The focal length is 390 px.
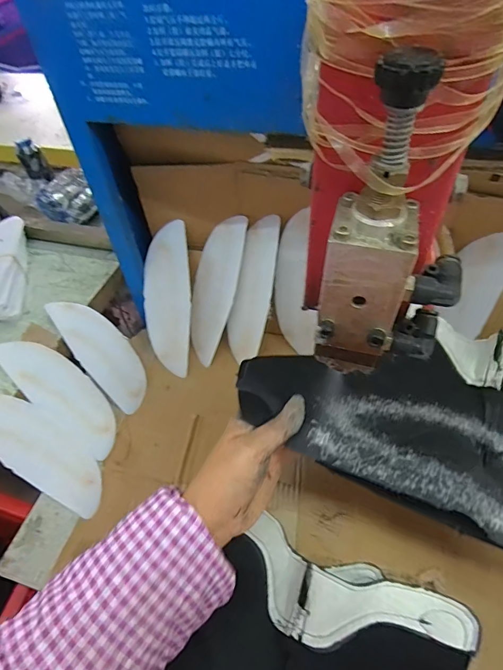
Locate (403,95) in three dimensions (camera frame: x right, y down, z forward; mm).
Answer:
(47, -74, 120)

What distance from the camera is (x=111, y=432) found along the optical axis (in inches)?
20.63

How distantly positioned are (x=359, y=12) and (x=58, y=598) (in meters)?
0.359

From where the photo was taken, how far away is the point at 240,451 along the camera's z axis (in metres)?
0.293

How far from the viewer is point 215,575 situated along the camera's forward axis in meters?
0.287

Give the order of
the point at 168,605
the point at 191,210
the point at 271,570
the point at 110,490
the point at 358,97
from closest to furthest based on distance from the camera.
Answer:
the point at 358,97 → the point at 168,605 → the point at 271,570 → the point at 110,490 → the point at 191,210

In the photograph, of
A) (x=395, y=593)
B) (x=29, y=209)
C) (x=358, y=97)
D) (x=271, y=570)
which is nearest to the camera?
(x=358, y=97)

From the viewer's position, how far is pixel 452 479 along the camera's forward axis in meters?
0.288

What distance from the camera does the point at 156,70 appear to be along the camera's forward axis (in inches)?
13.67

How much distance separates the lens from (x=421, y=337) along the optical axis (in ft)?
0.669

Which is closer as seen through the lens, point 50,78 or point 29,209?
point 50,78

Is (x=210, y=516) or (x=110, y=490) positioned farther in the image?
(x=110, y=490)

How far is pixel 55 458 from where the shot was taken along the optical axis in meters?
0.494

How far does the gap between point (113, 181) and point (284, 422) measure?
1.191 feet

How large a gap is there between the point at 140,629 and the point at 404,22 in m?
0.347

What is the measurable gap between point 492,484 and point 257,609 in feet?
0.742

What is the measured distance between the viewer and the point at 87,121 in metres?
0.405

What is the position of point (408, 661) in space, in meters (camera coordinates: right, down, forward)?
(0.124, 0.257, 0.308)

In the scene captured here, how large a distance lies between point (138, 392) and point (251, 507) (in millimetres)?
309

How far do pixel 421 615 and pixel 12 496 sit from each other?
0.625 meters

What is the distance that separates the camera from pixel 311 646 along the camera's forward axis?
1.040 ft

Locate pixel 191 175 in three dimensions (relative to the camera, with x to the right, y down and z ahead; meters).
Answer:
(-0.076, -0.202, 0.493)

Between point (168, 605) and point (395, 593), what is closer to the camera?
point (168, 605)
